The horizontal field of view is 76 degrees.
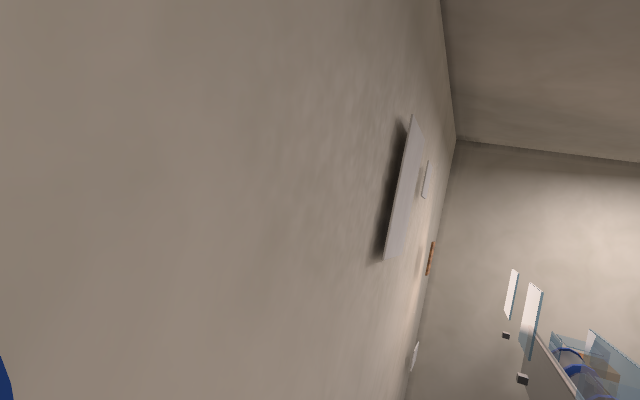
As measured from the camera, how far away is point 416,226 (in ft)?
8.222

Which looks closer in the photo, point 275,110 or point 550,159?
point 275,110

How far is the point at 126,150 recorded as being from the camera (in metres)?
0.369

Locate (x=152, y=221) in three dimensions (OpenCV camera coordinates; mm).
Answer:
(-168, 22, 415)

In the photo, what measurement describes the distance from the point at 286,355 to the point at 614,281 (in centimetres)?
407.7

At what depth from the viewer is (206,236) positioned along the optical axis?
506 mm

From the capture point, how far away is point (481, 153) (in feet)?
14.005

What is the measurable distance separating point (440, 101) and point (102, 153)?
2365 millimetres

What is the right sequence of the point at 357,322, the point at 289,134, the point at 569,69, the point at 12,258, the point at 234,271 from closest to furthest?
the point at 12,258 → the point at 234,271 → the point at 289,134 → the point at 357,322 → the point at 569,69

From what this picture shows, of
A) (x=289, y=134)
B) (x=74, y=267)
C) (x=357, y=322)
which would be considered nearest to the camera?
(x=74, y=267)

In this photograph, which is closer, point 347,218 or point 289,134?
point 289,134

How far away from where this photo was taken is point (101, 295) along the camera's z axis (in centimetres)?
37.3

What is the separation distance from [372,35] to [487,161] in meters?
3.633

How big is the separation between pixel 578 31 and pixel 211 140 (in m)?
1.930

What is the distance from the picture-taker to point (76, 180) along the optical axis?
0.328 metres

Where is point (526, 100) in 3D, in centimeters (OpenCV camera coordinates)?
(138.7, -66.8, 277.5)

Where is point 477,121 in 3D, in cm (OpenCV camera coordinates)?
(134.4, -67.0, 352.4)

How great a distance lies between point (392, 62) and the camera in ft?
3.960

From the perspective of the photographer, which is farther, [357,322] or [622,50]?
[622,50]

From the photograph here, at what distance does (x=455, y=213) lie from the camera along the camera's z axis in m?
4.309

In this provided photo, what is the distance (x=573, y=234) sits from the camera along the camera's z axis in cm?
393.5

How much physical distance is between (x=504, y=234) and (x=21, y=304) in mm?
4362

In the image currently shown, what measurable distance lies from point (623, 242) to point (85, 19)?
4607 mm
